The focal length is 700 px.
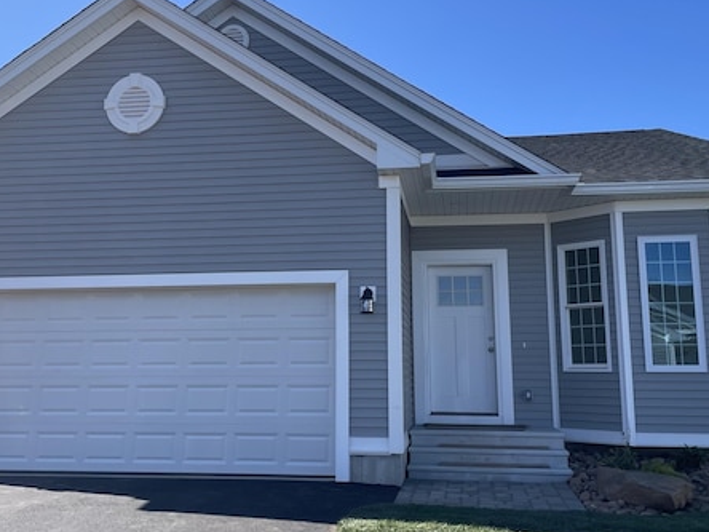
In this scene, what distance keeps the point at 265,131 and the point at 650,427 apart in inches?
236

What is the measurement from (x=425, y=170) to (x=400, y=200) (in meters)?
0.46

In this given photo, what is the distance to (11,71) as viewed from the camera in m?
8.39

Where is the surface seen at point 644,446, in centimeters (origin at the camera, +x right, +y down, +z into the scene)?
(361, 224, 891)

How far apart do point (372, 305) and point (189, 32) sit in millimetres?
3931

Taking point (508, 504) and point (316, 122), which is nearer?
point (508, 504)

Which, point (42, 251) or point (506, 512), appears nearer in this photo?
point (506, 512)

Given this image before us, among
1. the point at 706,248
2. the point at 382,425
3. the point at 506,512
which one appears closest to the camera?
the point at 506,512

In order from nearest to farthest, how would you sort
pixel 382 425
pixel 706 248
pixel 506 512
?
pixel 506 512
pixel 382 425
pixel 706 248

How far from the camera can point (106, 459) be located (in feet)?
27.0

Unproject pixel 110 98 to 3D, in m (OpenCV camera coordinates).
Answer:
(-2.98, -2.06, 8.49)

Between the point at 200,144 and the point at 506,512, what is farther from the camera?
the point at 200,144

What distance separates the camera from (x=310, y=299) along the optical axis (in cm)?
815

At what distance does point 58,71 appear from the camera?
28.2ft

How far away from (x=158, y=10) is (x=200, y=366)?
14.0 feet

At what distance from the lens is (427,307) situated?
33.1ft

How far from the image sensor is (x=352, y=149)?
804cm

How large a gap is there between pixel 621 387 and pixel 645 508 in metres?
2.40

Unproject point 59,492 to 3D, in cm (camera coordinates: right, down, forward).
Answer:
(-298, 229, 714)

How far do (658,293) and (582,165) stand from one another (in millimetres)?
2108

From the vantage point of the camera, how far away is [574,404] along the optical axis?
9.50 metres

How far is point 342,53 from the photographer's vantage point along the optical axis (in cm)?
1030

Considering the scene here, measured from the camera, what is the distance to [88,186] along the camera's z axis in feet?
27.7
